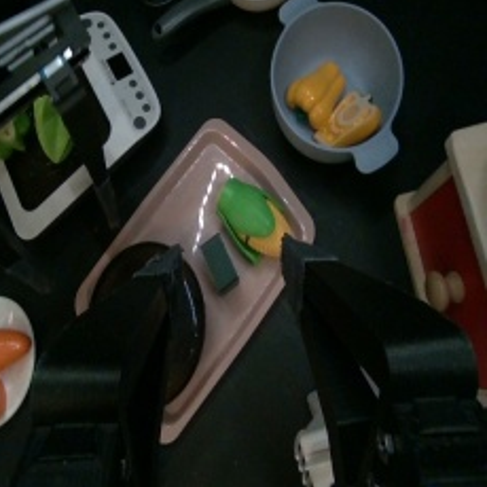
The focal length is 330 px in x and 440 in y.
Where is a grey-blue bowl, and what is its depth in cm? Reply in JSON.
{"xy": [316, 32], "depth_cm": 34.2}
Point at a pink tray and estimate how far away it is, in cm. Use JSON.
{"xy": [181, 210], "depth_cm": 36.4}
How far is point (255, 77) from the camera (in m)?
0.391
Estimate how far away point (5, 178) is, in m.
0.359
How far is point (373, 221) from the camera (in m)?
0.336
